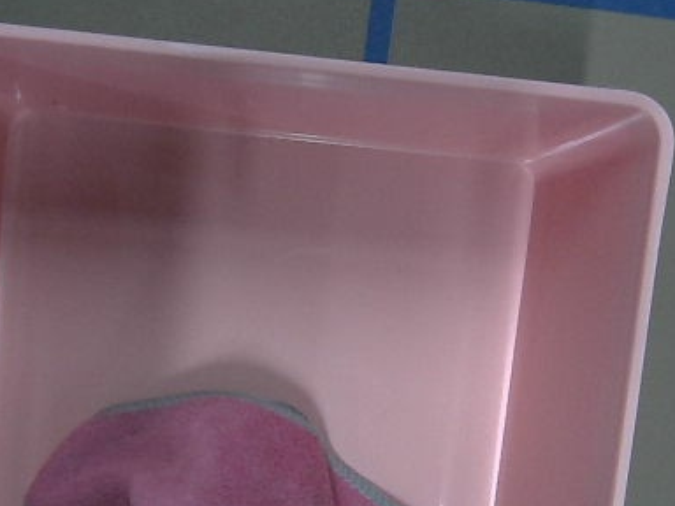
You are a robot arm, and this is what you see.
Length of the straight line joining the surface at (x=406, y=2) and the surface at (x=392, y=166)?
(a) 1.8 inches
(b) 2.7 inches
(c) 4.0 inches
b
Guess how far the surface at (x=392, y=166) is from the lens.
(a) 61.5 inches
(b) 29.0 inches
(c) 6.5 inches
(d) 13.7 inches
d
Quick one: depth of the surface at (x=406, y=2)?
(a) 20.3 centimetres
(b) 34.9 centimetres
b
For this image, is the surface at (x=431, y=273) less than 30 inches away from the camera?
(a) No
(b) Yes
b
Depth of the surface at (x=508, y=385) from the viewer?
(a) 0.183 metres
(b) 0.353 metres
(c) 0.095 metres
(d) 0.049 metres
b
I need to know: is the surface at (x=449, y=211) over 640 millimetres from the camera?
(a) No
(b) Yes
a
